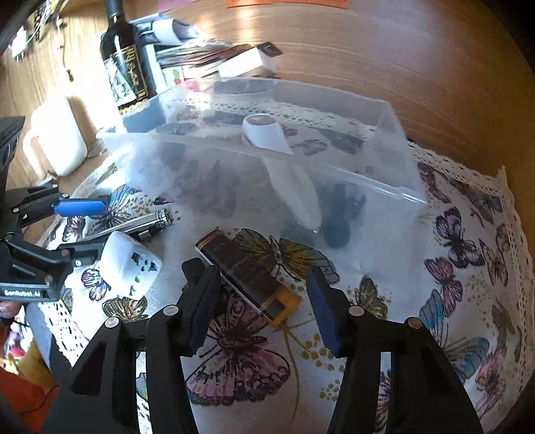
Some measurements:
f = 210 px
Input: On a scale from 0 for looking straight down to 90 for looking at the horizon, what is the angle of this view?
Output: 39°.
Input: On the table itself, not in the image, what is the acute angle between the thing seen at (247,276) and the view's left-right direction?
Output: 44°.
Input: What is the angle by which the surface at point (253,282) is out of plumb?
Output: 77°.
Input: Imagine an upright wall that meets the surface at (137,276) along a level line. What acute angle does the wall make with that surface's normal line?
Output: 83°.
